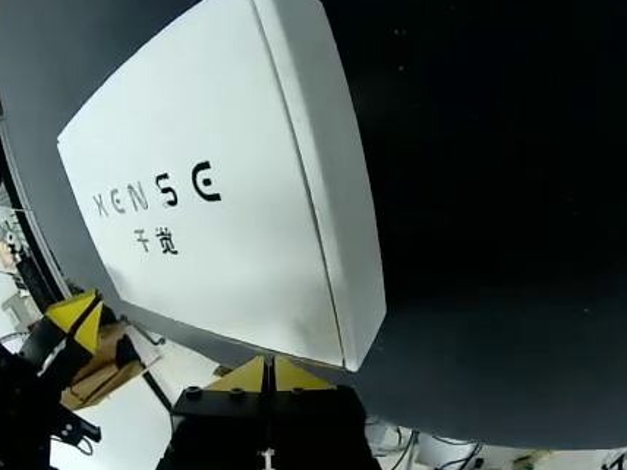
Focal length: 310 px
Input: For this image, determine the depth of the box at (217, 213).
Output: 3.6 inches.
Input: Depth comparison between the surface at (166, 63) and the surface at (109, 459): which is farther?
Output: The surface at (109, 459).
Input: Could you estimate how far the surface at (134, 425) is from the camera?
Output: 102.9 inches.
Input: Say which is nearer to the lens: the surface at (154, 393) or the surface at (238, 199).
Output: The surface at (238, 199).
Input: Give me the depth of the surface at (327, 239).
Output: 3.3 inches.
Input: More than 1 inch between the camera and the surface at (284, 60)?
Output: Yep.
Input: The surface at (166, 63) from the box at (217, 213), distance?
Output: 2.0 inches.
